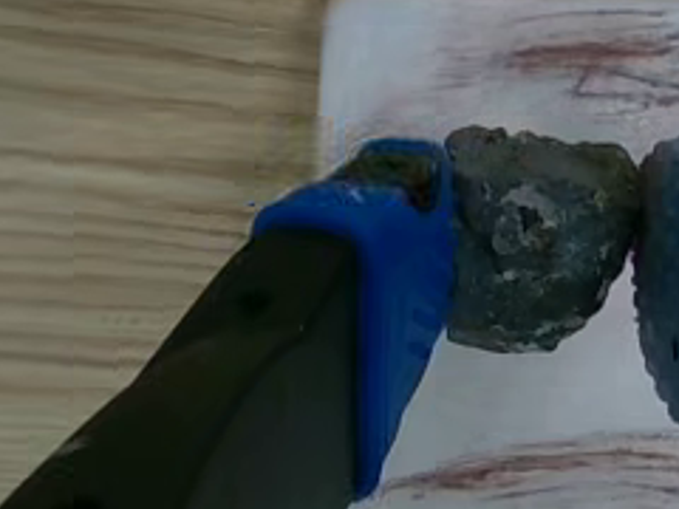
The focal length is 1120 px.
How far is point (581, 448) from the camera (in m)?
0.156
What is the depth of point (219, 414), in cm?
8.7
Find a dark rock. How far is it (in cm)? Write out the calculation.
Location: (544, 210)
Edges: (459, 240), (629, 240)
Apparent size = 629 - 459 = 170 px
Physical size: about 2.2 cm
Depth = focal length * physical size / apparent size = 1120 * 2.2 / 170 = 14.5 cm
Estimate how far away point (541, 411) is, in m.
0.153
